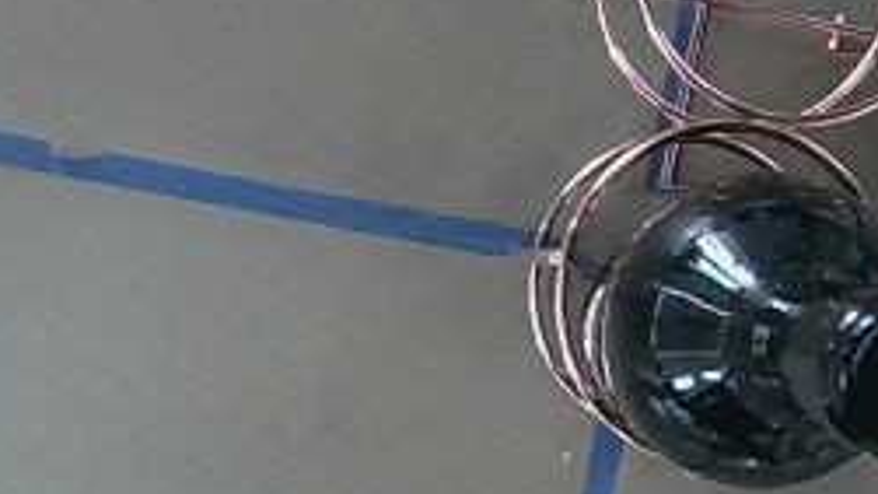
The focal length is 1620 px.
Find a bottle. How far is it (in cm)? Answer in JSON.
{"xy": [781, 348], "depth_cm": 31.2}
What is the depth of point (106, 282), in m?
0.51
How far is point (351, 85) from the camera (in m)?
0.51
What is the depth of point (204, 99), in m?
0.50
